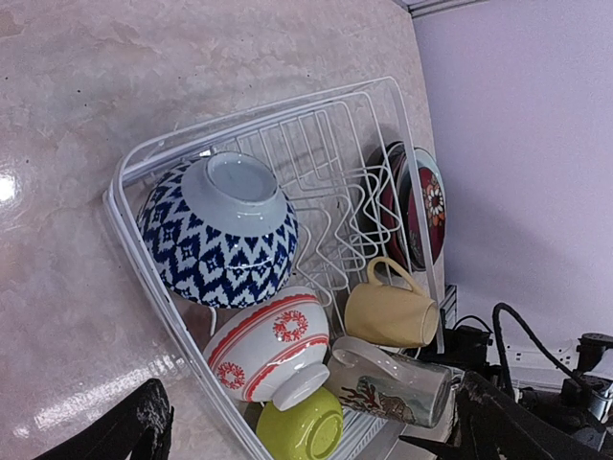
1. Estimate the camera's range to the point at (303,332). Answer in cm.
22.6
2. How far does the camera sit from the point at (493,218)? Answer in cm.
73.8
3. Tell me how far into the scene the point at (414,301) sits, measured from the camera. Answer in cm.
38.1
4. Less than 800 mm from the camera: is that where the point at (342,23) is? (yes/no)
yes
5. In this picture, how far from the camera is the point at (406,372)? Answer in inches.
13.1
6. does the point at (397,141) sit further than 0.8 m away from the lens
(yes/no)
no
